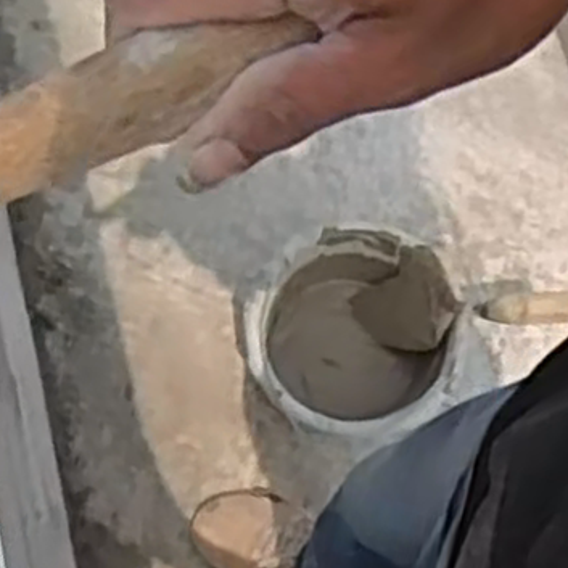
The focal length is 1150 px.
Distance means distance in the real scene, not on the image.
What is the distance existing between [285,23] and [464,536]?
272 millimetres

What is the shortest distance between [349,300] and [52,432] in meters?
0.386

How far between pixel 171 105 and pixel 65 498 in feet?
3.486

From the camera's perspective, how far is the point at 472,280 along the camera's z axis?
4.944 feet

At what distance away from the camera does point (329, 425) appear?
48.40 inches

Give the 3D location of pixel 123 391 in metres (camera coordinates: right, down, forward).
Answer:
(-0.196, 0.132, 1.392)

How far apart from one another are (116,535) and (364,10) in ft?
3.550

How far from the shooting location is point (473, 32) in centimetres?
32.1

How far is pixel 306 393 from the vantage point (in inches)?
52.57

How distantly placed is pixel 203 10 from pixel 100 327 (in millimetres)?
1109

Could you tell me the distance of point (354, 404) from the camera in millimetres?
1338

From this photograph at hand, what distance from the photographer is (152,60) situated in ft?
1.039

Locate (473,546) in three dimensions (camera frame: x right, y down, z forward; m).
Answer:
(0.082, 0.113, 0.501)

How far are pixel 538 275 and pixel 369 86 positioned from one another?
1.244 meters

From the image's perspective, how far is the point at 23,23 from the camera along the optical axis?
155.6 centimetres

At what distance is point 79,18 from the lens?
5.141 ft

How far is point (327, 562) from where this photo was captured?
3.338ft

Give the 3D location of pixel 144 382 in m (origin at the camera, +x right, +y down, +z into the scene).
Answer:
(-0.172, 0.121, 1.403)
